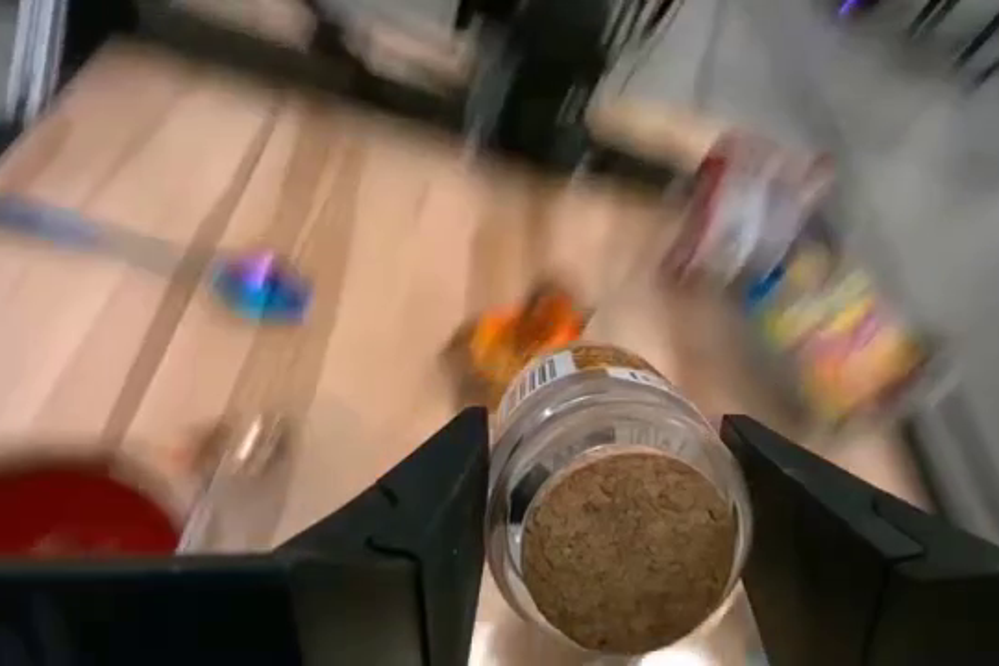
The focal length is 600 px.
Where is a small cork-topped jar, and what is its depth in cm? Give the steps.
Pixel: (616, 500)
Opposite edges: (489, 499), (748, 499)
Size in the image = 748 - 489 = 259 px
Actual size ≈ 3.5 cm
Distance from the camera = focal length × actual size / size in the image = 600 × 3.5 / 259 = 8.1 cm
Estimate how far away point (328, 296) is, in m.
0.429
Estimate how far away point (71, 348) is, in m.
0.348
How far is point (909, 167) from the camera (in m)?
3.179
